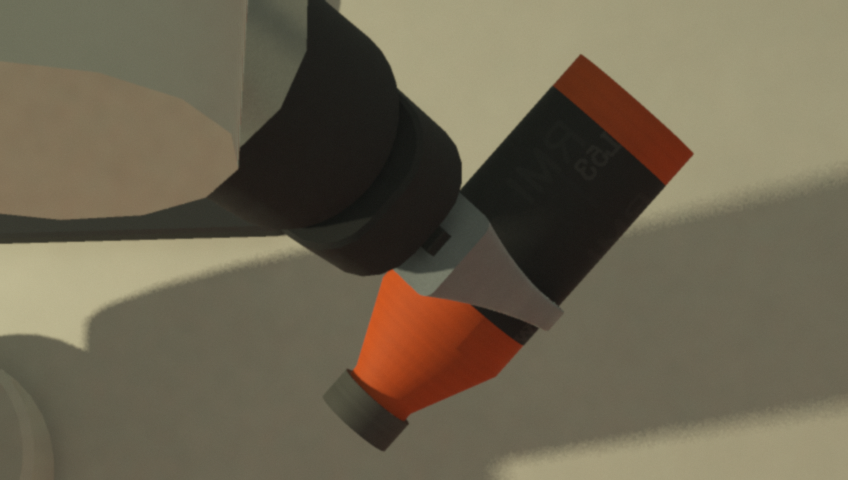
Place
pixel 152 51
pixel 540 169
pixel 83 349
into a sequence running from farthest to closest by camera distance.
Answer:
pixel 83 349
pixel 540 169
pixel 152 51

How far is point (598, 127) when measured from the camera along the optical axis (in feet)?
2.840

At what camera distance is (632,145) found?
0.866m

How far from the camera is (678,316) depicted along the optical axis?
116.8 centimetres

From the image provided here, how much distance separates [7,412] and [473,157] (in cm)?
25.5

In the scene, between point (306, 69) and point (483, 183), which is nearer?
point (306, 69)

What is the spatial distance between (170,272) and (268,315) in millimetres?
57

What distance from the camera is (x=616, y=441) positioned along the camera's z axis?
3.785 ft

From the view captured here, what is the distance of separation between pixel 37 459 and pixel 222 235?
142 mm

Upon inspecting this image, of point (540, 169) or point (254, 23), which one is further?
point (540, 169)

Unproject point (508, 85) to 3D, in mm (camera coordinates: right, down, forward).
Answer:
(41, -76, 1228)

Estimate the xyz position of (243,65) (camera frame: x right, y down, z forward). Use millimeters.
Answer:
(-45, -43, 623)

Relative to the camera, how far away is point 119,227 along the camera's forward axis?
1234 mm

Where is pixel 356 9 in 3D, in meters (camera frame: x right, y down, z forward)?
(-0.034, -0.116, 1.261)

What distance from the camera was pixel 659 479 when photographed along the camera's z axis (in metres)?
1.143

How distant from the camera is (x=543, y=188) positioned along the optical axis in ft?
2.846

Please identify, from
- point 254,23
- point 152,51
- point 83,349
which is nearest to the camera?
point 152,51

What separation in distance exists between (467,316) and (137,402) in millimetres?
379

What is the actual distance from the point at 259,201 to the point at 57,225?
54.3 cm

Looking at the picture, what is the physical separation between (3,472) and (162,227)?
14.4 cm

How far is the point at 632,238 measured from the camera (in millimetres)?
1186

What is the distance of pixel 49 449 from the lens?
1205mm

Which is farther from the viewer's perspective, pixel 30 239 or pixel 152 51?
pixel 30 239
